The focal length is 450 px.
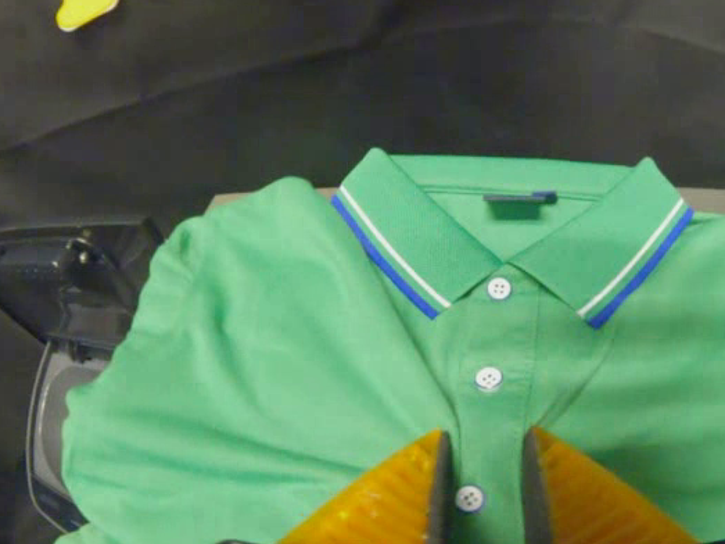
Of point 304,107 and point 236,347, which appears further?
point 304,107

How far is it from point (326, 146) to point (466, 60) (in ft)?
0.81

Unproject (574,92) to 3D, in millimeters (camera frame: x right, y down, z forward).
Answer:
(269, -283, 506)

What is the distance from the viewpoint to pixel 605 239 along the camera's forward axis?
0.14 m

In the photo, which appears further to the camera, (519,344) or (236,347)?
(236,347)

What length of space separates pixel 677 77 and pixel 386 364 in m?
0.58

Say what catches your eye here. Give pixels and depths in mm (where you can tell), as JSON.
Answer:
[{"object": "black machine", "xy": [51, 283]}, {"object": "polo shirt", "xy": [289, 372], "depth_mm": 160}]

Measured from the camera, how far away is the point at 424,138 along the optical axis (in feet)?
2.01

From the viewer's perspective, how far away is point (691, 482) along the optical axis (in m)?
0.09

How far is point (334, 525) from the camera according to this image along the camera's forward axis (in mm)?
87

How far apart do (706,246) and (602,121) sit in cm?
50.6

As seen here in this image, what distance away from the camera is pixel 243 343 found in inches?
6.82

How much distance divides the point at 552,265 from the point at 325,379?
92mm

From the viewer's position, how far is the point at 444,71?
1.678 feet

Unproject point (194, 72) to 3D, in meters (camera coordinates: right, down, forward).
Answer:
(-0.254, -0.301, 0.526)

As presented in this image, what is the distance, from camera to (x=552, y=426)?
12.0cm

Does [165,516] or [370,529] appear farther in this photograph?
[165,516]

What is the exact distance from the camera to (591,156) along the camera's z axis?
58.9 cm
